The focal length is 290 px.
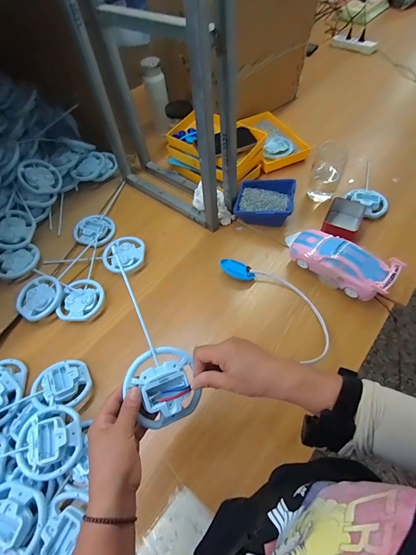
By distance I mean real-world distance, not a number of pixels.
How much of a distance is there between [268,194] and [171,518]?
66.5cm

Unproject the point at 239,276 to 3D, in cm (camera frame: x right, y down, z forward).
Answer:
(6.9, -0.1, 64.1)

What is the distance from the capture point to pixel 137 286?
65.3 centimetres

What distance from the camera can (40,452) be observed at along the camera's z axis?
0.47 metres

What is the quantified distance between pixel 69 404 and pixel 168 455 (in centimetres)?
19.3

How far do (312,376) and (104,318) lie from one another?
462 millimetres

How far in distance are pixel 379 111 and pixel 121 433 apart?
1.26m

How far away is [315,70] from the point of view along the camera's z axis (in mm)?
1191

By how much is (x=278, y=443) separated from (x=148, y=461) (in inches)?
8.69

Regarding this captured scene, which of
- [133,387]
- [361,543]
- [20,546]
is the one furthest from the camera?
[20,546]

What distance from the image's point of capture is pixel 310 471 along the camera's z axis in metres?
0.38

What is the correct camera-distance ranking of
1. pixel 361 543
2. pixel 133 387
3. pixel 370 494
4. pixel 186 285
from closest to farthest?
pixel 361 543 → pixel 370 494 → pixel 133 387 → pixel 186 285

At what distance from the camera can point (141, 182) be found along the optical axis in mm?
829

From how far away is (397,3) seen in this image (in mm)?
1140

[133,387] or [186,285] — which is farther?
[186,285]

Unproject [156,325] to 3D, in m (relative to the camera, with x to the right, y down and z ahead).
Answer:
(-0.106, 0.099, 0.614)

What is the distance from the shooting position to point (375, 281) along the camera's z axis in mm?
546

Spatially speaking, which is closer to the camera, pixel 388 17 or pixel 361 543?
pixel 361 543

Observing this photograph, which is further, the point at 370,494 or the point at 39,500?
the point at 39,500

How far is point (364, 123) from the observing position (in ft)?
3.60

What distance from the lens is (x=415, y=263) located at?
1.924ft

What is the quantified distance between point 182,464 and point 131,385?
204 mm

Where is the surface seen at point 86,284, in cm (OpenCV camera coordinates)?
(-27.8, 1.6, 67.2)
